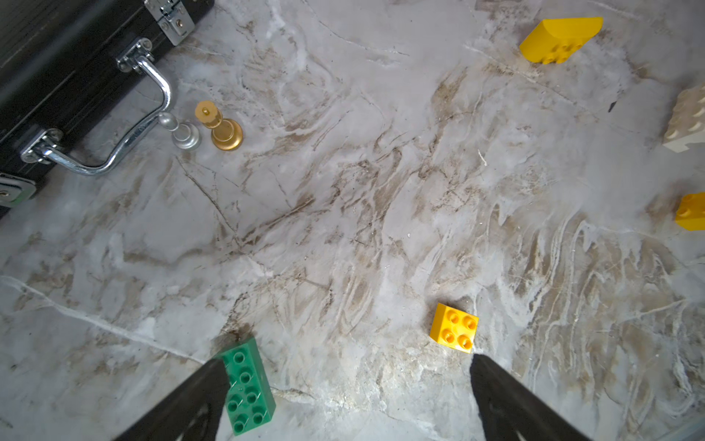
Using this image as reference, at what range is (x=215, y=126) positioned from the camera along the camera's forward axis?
206mm

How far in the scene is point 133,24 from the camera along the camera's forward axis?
0.670ft

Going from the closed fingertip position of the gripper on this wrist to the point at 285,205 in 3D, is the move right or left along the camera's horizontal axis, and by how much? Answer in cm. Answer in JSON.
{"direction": "left", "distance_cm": 6.2}

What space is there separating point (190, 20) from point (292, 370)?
322 millimetres

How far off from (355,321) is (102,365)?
0.228 meters

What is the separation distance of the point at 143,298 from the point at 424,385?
0.272m

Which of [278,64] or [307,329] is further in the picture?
[278,64]

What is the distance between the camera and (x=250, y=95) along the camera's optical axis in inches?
9.82

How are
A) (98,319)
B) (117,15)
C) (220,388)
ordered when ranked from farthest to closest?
(98,319)
(117,15)
(220,388)

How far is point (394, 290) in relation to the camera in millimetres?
241

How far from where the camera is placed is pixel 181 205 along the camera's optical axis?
0.772 feet

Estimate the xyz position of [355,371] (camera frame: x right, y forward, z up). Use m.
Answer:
(0.007, 0.233, -0.125)

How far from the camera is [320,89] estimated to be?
255 mm

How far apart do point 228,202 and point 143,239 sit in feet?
0.269

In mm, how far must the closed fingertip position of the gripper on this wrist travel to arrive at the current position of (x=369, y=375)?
159

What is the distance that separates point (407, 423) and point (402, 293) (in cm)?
11.1

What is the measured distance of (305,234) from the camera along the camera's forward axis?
0.241 metres

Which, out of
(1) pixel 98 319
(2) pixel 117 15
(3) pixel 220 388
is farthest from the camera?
(1) pixel 98 319

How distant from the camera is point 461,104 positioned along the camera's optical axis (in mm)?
263

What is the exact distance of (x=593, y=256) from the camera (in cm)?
25.7

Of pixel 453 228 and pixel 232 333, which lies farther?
pixel 453 228

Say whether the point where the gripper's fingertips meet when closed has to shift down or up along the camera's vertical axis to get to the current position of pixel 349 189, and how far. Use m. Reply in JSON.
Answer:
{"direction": "up", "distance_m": 0.088}

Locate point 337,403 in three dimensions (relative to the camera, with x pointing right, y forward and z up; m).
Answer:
(-0.010, 0.229, -0.151)

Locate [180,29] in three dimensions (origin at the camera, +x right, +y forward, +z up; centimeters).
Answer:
(-15.6, 23.0, 17.4)

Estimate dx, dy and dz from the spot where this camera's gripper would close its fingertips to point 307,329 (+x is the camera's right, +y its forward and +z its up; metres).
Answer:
(-0.039, 0.138, -0.037)

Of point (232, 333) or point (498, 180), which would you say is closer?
point (232, 333)

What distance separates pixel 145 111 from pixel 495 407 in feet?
1.097
